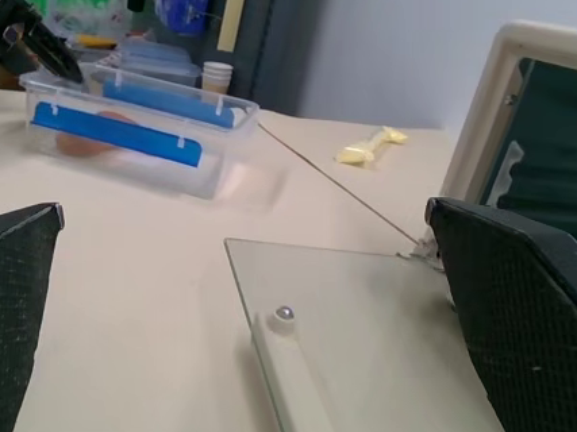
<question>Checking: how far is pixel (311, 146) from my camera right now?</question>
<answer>It's 27.1 inches away.</answer>
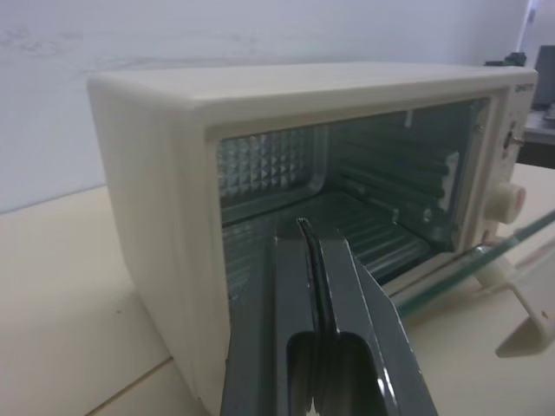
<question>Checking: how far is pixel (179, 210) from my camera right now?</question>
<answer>It's 5.3 inches away.</answer>
